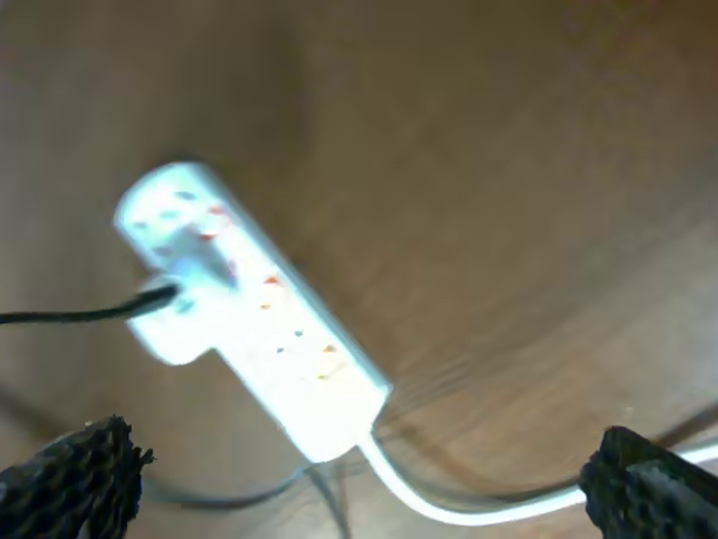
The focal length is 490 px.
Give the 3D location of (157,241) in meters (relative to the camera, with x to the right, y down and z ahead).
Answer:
(-0.127, -0.018, 0.309)

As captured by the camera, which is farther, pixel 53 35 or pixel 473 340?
pixel 53 35

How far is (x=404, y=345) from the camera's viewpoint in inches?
11.56

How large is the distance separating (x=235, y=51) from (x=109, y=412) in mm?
293

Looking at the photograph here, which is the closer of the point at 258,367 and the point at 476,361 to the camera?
the point at 476,361

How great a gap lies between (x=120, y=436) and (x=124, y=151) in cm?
29.4

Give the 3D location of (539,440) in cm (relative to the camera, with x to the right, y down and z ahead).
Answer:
(10.4, 9.9, 27.7)

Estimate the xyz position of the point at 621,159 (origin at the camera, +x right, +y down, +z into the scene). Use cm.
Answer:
(12.9, -5.4, 23.5)

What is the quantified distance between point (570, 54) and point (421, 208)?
106 mm

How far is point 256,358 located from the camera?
0.30 meters

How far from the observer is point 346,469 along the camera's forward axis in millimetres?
325

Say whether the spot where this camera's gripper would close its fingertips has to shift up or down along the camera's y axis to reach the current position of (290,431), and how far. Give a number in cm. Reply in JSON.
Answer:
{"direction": "down", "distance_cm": 6.8}

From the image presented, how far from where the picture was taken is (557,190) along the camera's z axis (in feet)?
0.81

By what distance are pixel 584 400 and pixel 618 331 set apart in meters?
0.04

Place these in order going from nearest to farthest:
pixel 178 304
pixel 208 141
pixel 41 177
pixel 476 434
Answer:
pixel 178 304 → pixel 476 434 → pixel 208 141 → pixel 41 177

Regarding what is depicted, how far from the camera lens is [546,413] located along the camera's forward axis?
272 millimetres

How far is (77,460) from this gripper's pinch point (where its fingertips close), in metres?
0.05

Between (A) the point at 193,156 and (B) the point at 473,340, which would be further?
(A) the point at 193,156

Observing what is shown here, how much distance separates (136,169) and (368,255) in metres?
0.18

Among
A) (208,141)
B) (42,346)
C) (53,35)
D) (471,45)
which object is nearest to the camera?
(471,45)

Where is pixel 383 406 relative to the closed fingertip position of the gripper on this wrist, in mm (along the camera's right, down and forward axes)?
(14, 52, 212)

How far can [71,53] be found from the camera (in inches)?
13.22

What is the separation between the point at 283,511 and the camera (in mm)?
351

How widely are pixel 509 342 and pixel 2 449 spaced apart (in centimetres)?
46.8

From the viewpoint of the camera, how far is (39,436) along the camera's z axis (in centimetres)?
42.8

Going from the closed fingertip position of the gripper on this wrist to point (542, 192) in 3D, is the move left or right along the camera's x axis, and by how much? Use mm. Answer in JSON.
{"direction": "right", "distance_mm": 94}

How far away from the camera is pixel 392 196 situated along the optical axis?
278 millimetres
